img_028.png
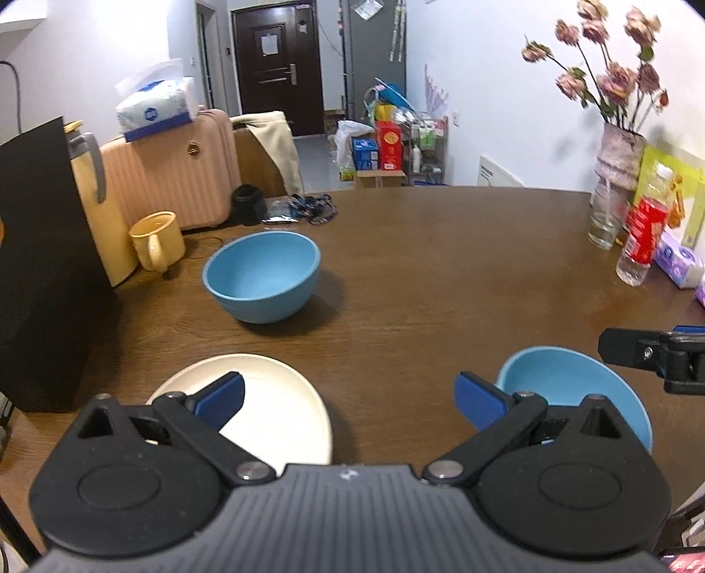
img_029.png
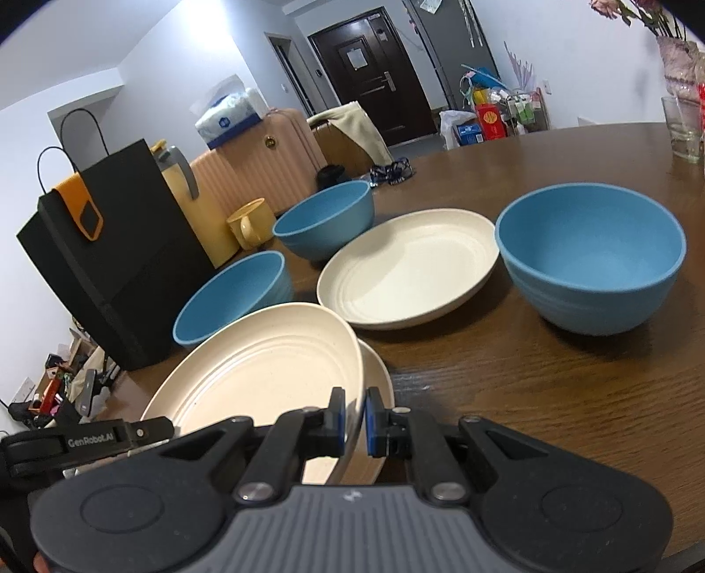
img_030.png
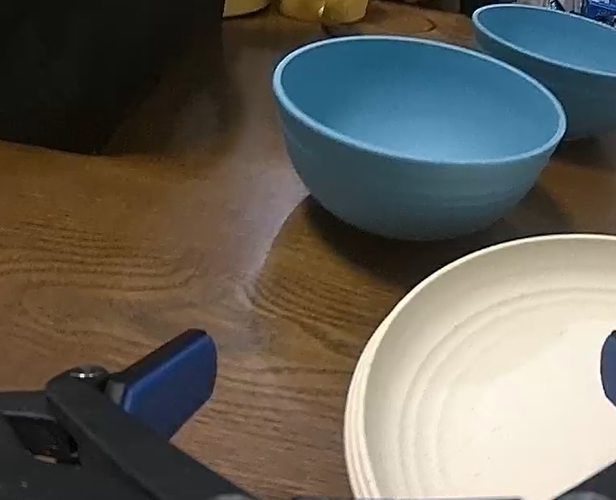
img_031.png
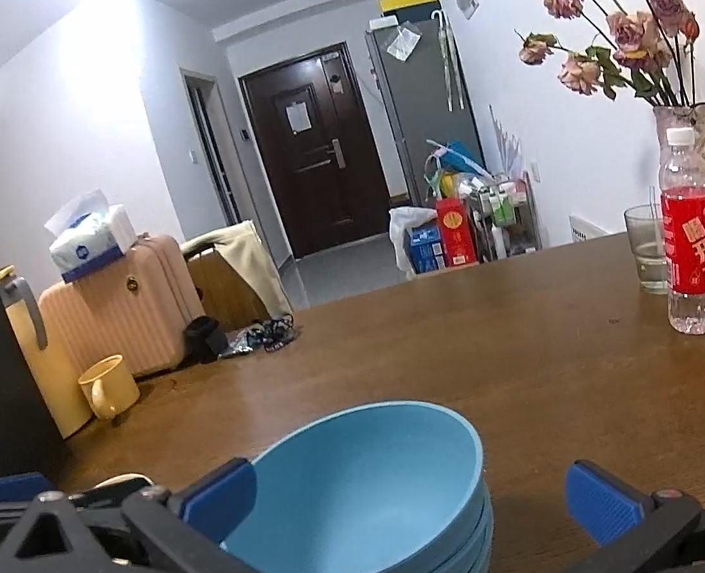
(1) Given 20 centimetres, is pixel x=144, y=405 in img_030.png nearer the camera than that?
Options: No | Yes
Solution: Yes
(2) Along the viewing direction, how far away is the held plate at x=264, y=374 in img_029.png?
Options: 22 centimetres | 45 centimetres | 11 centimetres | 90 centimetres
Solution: 22 centimetres
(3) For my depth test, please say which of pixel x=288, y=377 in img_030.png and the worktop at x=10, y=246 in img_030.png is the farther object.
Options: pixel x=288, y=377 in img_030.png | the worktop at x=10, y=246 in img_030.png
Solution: the worktop at x=10, y=246 in img_030.png
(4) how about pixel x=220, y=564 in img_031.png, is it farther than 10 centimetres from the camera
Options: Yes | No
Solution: No
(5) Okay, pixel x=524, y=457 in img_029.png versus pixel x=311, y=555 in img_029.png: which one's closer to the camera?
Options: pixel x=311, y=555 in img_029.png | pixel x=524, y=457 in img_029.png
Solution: pixel x=311, y=555 in img_029.png
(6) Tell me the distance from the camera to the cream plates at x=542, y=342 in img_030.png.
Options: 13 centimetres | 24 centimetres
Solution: 24 centimetres
